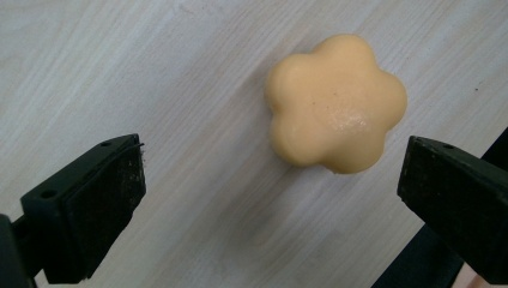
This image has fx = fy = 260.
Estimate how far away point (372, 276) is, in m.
0.152
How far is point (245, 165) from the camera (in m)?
0.145
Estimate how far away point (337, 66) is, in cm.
11.2
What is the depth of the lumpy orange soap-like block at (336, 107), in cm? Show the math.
True span ≈ 6.2 cm
Endpoints: (271, 138), (398, 80)
Span in the image = √((398 − 271)² + (138 − 80)²) = 140 px
Depth = focal length × true span / span in the image = 260 × 6.2 / 140 = 11.5 cm
